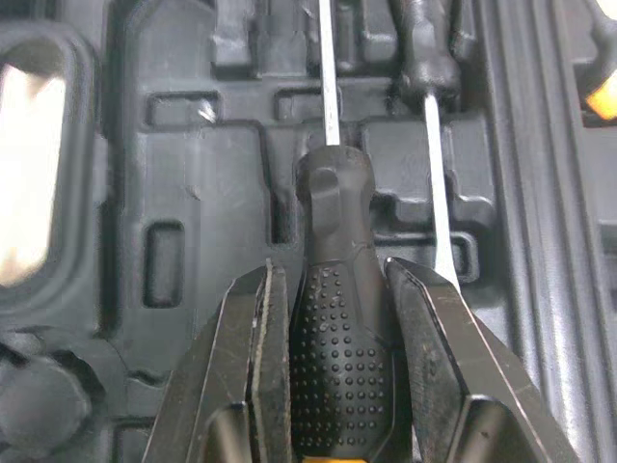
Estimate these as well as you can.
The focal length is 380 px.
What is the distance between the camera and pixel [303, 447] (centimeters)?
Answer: ~7.3 cm
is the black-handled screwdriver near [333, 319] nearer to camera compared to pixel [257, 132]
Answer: yes
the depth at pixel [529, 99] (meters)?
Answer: ~0.122 m
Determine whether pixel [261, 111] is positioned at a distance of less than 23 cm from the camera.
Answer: yes
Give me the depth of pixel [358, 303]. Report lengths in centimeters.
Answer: ~7.9 cm
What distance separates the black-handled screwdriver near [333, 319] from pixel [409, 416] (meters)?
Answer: ~0.024 m
